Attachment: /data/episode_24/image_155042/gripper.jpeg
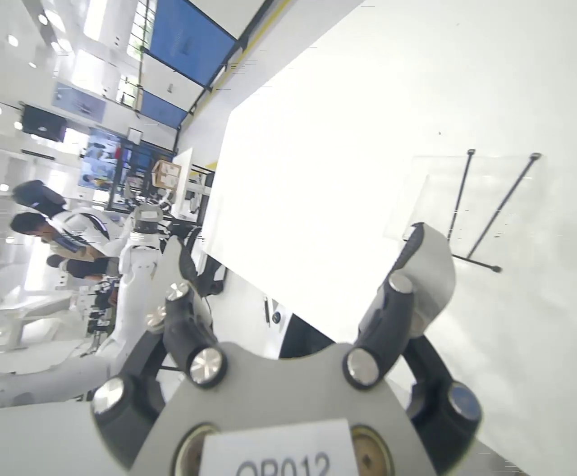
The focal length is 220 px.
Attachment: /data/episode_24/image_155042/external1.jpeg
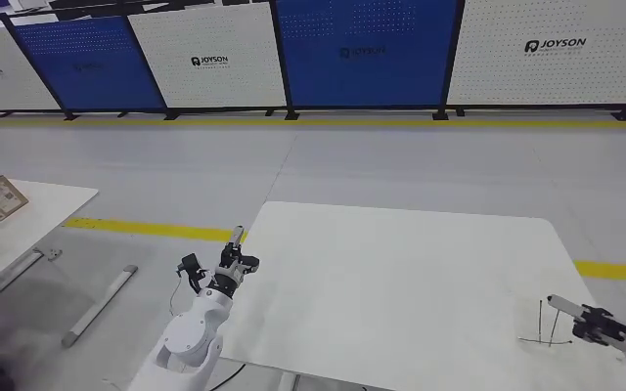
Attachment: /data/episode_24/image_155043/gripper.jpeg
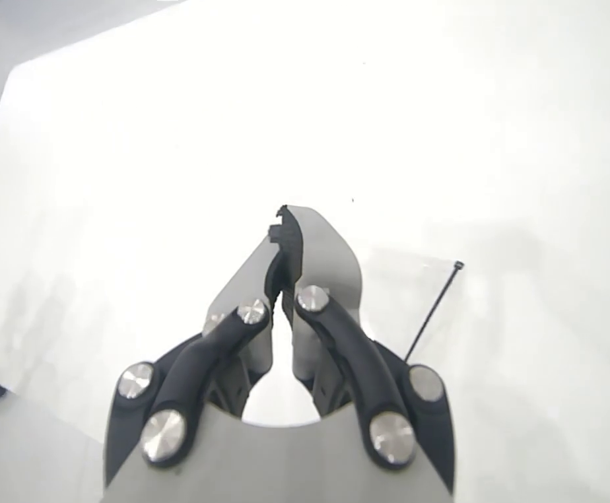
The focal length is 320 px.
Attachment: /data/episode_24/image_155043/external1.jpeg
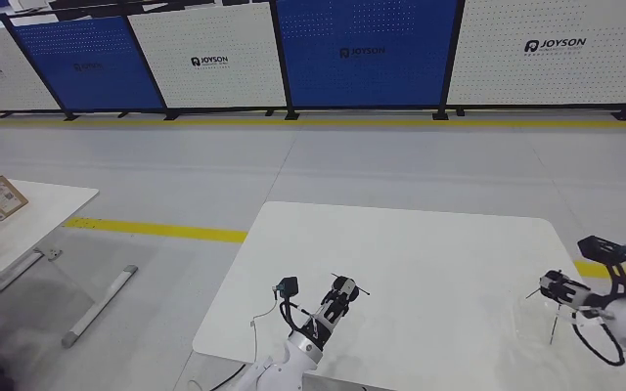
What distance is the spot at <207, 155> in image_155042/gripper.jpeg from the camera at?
318.4 centimeters.
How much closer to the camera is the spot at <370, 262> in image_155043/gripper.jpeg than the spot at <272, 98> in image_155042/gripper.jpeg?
32.4 centimeters.
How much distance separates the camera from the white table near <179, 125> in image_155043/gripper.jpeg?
35.9 centimeters.
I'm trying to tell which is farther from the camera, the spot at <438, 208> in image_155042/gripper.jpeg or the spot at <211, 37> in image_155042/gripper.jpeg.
The spot at <211, 37> in image_155042/gripper.jpeg.
